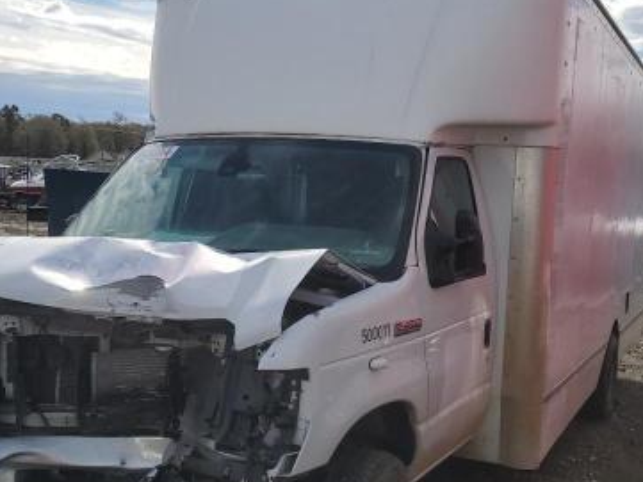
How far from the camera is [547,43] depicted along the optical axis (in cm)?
482

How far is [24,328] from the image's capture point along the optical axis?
373 centimetres

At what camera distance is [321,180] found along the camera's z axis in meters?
4.68

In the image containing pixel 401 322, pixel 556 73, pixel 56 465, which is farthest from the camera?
pixel 556 73

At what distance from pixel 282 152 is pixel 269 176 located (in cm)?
18

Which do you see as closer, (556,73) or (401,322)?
(401,322)

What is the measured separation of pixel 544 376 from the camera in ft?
17.0

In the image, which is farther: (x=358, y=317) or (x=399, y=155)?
(x=399, y=155)

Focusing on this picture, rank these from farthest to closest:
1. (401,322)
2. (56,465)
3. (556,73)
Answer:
(556,73) > (401,322) > (56,465)

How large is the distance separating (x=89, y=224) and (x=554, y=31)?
2.66 m

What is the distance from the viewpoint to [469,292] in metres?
4.81

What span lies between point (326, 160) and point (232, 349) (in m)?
1.56

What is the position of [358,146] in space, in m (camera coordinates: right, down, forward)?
(0.19, -0.49, 4.78)

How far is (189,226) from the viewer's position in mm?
4610

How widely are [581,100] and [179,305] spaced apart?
331 cm

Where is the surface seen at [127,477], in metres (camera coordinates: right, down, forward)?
(-0.74, 0.90, 3.40)

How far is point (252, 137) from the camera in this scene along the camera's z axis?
5018mm

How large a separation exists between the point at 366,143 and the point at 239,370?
5.54 feet

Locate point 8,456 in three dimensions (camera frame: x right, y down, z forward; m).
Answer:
(-1.19, 0.82, 3.40)

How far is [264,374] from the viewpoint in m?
3.48

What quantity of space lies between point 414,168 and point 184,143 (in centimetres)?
139

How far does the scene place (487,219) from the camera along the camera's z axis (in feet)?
16.9

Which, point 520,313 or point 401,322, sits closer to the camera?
point 401,322
